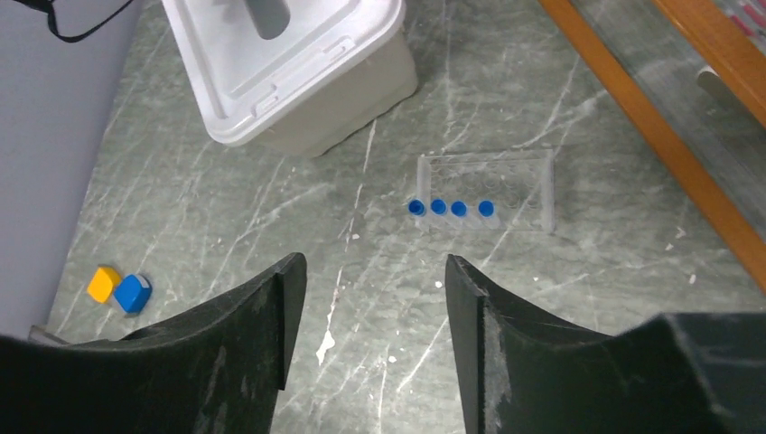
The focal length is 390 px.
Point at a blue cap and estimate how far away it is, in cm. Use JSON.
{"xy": [415, 208], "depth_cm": 35.3}
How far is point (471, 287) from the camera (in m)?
0.10
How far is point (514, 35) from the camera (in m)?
0.43
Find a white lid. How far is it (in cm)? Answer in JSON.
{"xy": [256, 76], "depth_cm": 34.9}
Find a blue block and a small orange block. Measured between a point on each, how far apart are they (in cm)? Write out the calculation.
Blue block: at (131, 294), depth ≈ 54.6 cm
Small orange block: at (105, 280), depth ≈ 57.1 cm
Gap in the image plane ≈ 5.7 cm
Depth gap = 57.1 - 54.6 = 2.5 cm
Total distance = √(gap in the image plane² + depth gap²) = √(5.7² + 2.5²) = 6.2 cm
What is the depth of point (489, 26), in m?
0.45
